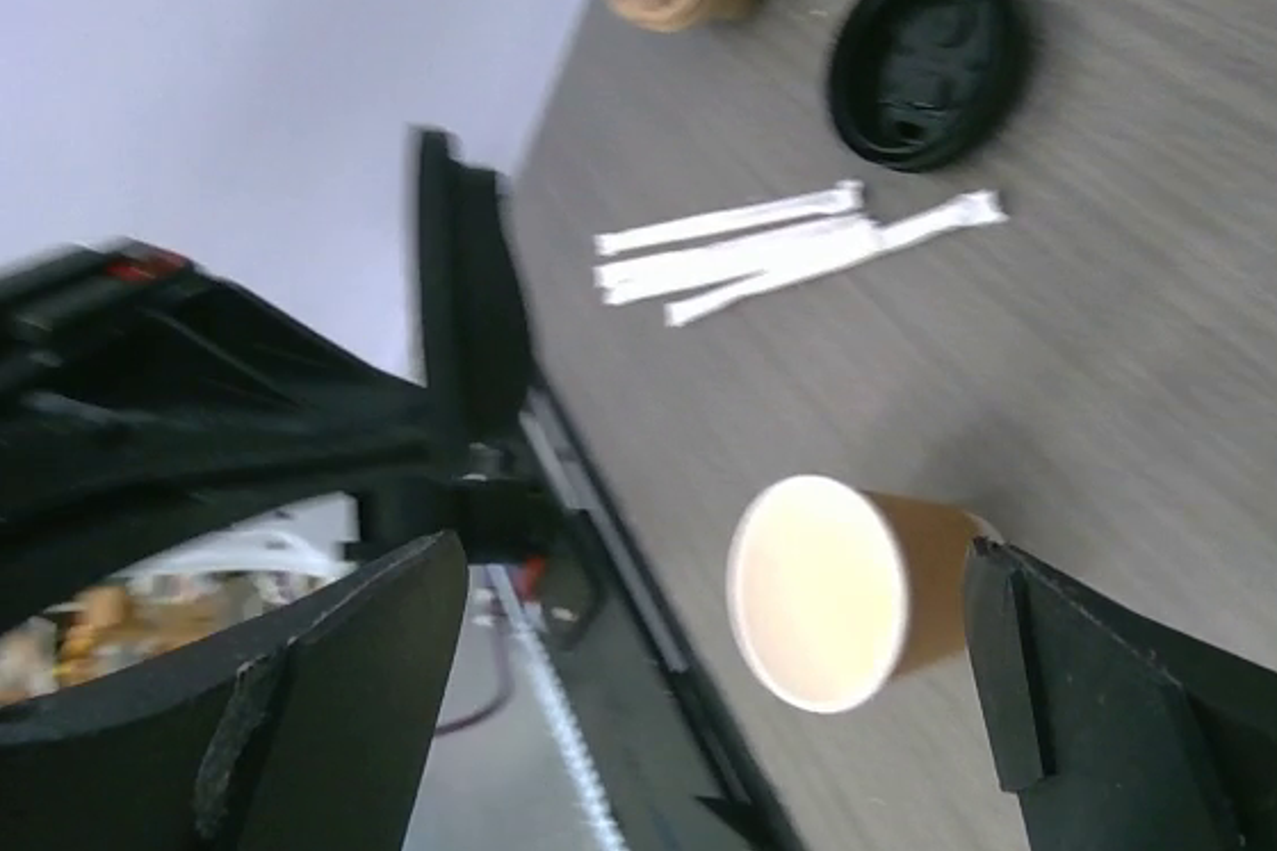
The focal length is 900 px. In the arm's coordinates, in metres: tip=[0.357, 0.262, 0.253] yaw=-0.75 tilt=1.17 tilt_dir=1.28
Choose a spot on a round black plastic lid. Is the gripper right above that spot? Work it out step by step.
Round black plastic lid: pixel (926, 62)
Spot straight below the gripper: (1203, 548)
Offset right in the picture ≈ -0.098 m
Offset up in the picture ≈ 0.211 m
Picture right, in the arm's axes = (cos(yaw), sin(yaw)) = (cos(-0.75), sin(-0.75)) = (0.732, -0.682)
Picture up, in the arm's axes = (-sin(yaw), cos(yaw)) = (0.682, 0.732)
Move = offset right · picture right + offset up · picture up = -0.098 · (0.732, -0.682) + 0.211 · (0.682, 0.732) = (0.072, 0.221) m
Goal = tip + move = (0.357, 0.262) + (0.072, 0.221) = (0.429, 0.483) m
Length of the move = √(0.072² + 0.221²) = 0.232 m
Lined up (within 0.02 m)? 0.232 ≥ 0.02, so no
